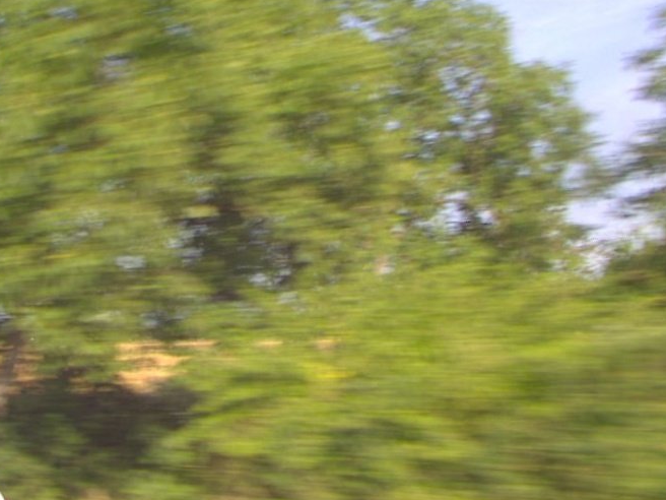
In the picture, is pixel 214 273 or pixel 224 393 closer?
pixel 224 393

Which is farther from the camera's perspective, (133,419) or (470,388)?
(133,419)

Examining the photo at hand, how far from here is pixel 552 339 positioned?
9.75 m

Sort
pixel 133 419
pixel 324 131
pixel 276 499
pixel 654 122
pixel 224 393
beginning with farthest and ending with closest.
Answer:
pixel 654 122 > pixel 133 419 > pixel 324 131 > pixel 224 393 > pixel 276 499

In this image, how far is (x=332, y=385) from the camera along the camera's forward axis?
386 inches

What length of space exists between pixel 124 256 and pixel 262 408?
7.75ft

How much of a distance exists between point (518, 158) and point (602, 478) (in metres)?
17.0

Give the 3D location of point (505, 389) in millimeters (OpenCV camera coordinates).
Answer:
(1482, 1204, 9241)

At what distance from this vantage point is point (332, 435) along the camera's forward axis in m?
9.40

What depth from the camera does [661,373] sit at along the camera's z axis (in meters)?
7.92

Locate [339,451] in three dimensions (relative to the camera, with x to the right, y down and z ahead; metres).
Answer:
(0.05, 1.78, 9.25)

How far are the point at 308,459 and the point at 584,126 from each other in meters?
13.4

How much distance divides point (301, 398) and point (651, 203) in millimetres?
13085

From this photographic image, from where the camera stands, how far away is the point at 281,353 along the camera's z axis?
32.4ft

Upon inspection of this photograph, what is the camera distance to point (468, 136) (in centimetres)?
2972

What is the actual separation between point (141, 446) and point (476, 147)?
14804 mm

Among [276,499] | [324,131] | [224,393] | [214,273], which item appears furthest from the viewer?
[214,273]

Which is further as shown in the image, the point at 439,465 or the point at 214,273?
the point at 214,273

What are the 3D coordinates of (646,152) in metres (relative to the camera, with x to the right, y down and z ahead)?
(5.37, -1.57, 19.32)

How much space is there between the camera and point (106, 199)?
26.8ft

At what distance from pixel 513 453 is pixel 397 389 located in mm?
1378

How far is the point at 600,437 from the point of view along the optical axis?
793 cm

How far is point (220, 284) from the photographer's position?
42.0ft
